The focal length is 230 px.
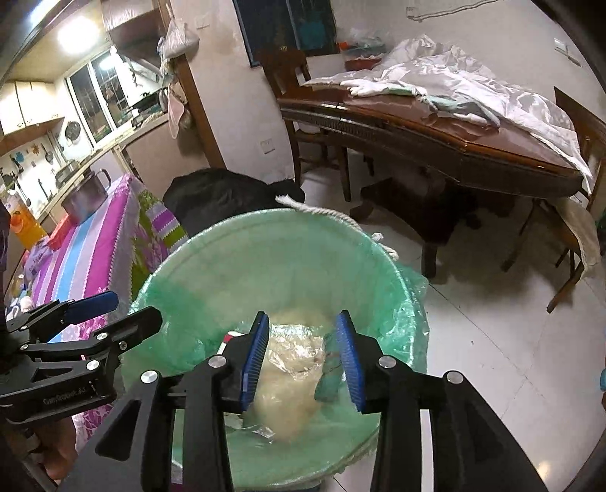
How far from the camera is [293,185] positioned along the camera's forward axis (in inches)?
61.35

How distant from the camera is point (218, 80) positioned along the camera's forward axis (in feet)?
3.271

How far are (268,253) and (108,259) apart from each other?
25.5 centimetres

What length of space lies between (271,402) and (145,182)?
1.696 meters

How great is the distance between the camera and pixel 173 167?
4.575 ft

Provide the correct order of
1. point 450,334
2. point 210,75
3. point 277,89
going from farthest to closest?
point 277,89 > point 210,75 > point 450,334

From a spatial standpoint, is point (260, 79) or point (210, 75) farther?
point (260, 79)

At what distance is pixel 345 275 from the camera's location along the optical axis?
0.232 m

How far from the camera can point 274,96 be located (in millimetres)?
1254

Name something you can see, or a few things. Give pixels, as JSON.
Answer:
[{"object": "blurred green scrap", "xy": [328, 379]}]

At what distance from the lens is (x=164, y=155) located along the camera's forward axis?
1300mm

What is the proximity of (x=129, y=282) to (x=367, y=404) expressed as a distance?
0.378 metres

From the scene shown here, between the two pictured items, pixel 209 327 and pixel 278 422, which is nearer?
pixel 278 422

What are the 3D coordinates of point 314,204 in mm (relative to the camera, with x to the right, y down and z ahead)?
(78, -341, 1450)

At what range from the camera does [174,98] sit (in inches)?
38.87

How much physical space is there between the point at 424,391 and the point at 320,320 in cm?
23.4

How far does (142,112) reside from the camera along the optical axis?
1.395 m

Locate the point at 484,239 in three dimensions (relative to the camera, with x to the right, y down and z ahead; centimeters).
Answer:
(99.8, -10.4, 98.8)
